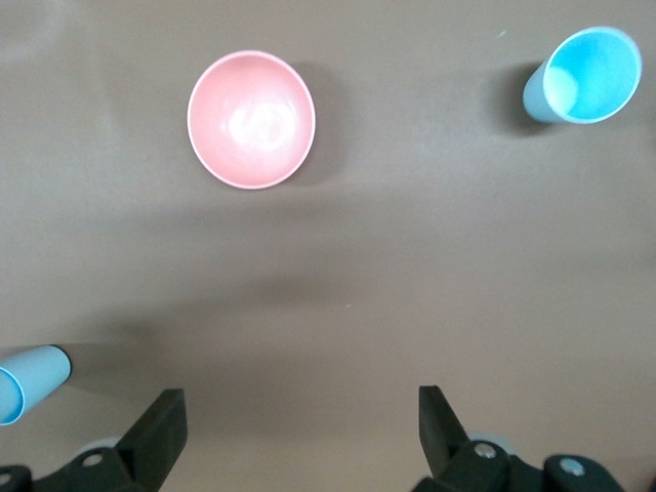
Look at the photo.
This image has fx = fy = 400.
Is the separation between point (246, 304) and the camera under 20 centimeters? True or false?
false

I need the actual distance from point (271, 310) to point (246, 304), not the on-screen one.
approx. 3.2 centimeters

What's the straight distance from point (614, 331) over to point (16, 244)?
approx. 75.2 centimeters

Point (200, 17) is how far from point (136, 243)?
approx. 27.7 centimeters

Range to point (271, 310)?
approx. 49.7 centimeters

Range to point (614, 331)?
approx. 45.2 centimeters

Can you tell how far point (416, 395) is from the camera?
approx. 49.6 centimeters

